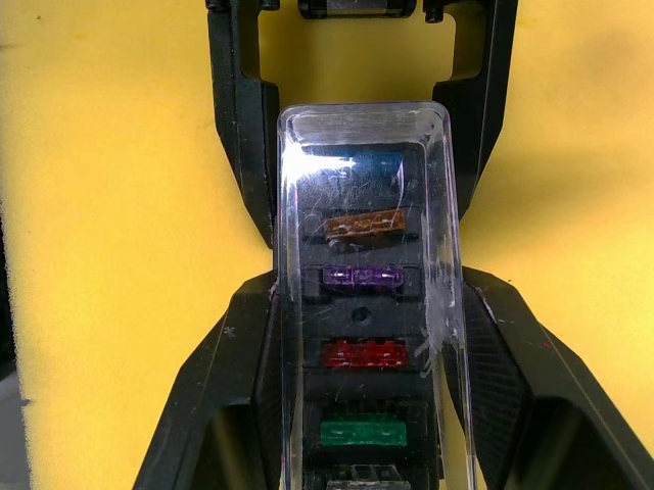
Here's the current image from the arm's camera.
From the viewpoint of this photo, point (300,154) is 9.3 centimetres away.
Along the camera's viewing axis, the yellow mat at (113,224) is 13.0 centimetres out.
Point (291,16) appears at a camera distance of 13.6 centimetres.
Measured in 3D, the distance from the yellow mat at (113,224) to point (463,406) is 11.6 centimetres.
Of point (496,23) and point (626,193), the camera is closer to point (496,23).
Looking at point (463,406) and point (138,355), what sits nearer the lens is point (463,406).
